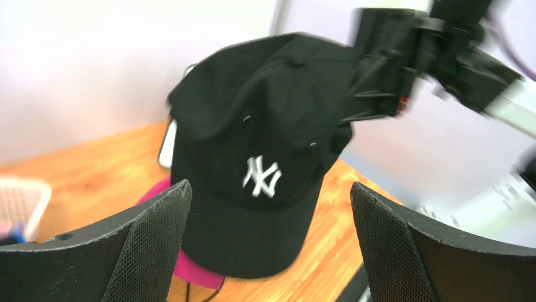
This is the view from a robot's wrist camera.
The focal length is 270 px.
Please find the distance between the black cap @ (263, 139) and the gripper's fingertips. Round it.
9 centimetres.
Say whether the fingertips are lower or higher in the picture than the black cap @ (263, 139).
Lower.
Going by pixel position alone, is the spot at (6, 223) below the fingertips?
Yes.
